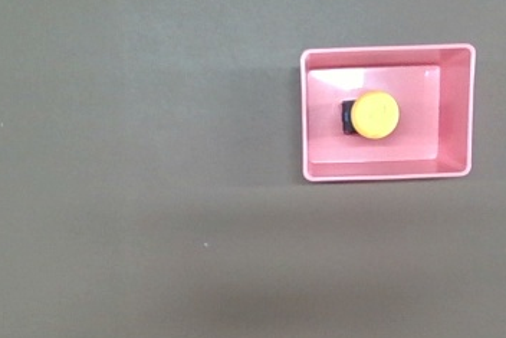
width of the pink bin (mm)? No need to be exact. Don't use digits.
one hundred fifty-five millimetres
